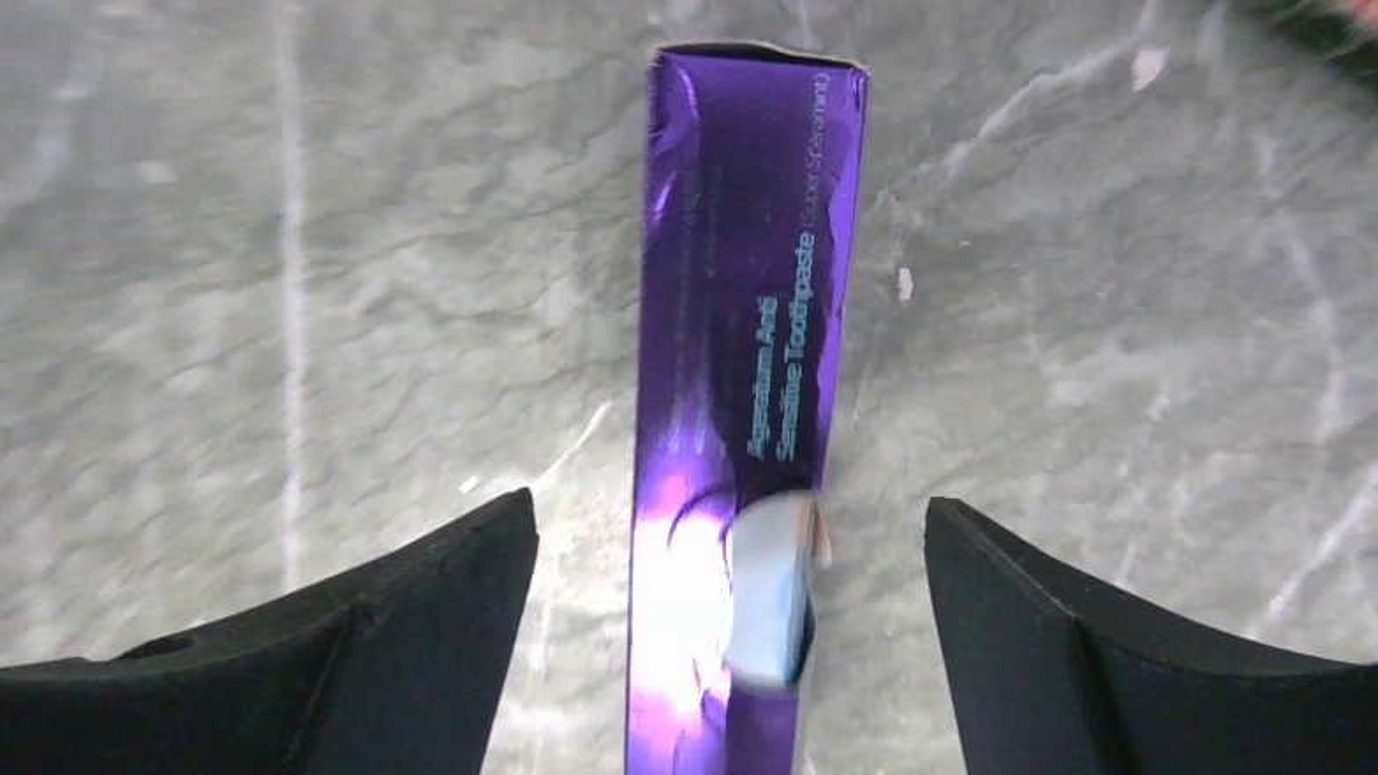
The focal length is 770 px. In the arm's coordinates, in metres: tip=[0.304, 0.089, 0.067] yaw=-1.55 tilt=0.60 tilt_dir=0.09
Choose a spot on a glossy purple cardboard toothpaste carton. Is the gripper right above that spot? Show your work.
Glossy purple cardboard toothpaste carton: at (755, 106)
Where the gripper would land: (734, 498)
Offset right in the image ≈ 0.005 m
Offset up in the image ≈ 0.075 m
Image right, in the arm's axes = (cos(yaw), sin(yaw)) = (cos(-1.55), sin(-1.55)) = (0.021, -1.000)
Image up, in the arm's axes = (-sin(yaw), cos(yaw)) = (1.000, 0.021)
Move = offset right · image right + offset up · image up = 0.005 · (0.021, -1.000) + 0.075 · (1.000, 0.021) = (0.075, -0.003) m
Goal = tip + move = (0.304, 0.089) + (0.075, -0.003) = (0.379, 0.086) m
Length of the move = √(0.075² + (-0.003)²) = 0.075 m
Lined up (within 0.02 m)? 0.075 ≥ 0.02, so no
